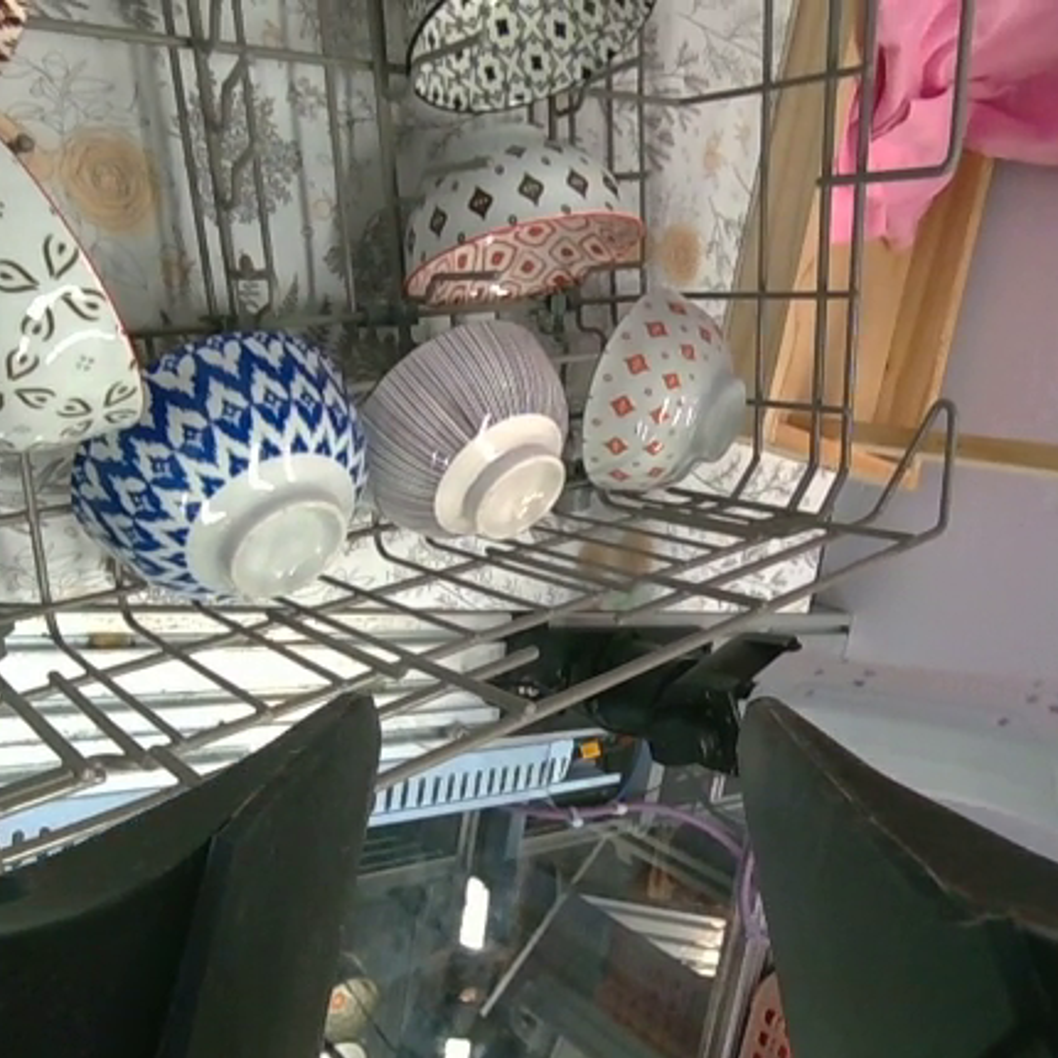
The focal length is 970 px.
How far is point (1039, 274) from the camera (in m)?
0.771
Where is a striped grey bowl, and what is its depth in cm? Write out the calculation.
Location: (466, 419)
Opposite edges: (463, 326), (463, 532)
Apparent size = 532 - 326 = 206 px
True size ~ 9.0 cm
Depth = focal length * true size / apparent size = 970 * 9.0 / 206 = 42.4 cm
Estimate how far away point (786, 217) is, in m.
0.651
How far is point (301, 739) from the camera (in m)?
0.130
